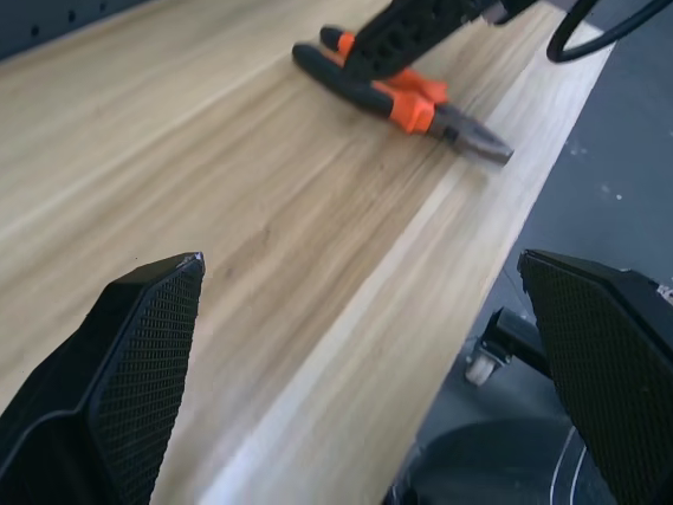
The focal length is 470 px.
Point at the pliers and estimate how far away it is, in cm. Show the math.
Pixel: (412, 99)
Edge pixels: (305, 44), (511, 153)
Size in the image = sqrt((511 - 305)^2 + (153 - 44)^2) = 233 px
Physical size ≈ 15.0 cm
Distance from the camera = focal length * physical size / size in the image = 470 * 15.0 / 233 = 30.3 cm
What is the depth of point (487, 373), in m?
1.094
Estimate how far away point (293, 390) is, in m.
0.189
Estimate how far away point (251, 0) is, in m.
0.348
